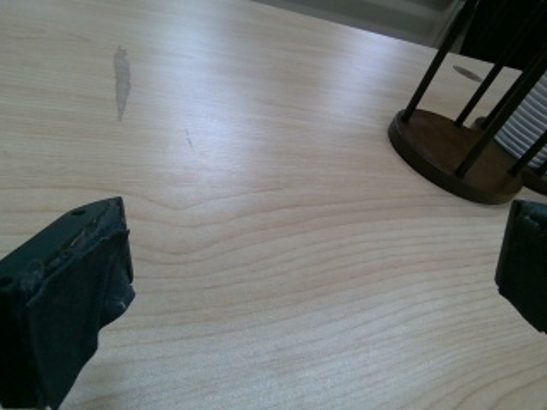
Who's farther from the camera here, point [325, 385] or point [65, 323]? point [325, 385]
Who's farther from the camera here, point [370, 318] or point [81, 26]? point [81, 26]
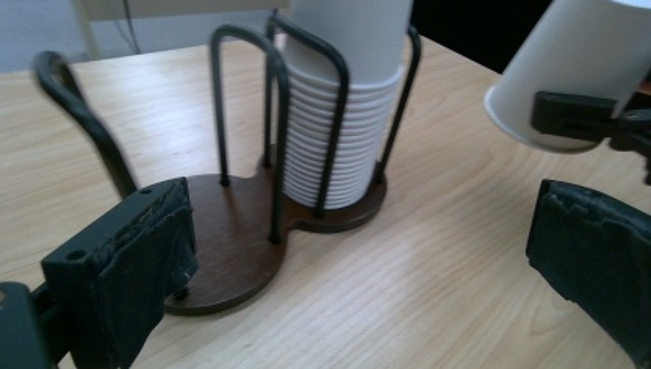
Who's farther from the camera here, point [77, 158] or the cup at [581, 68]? point [77, 158]
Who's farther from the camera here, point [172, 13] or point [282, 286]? point [172, 13]
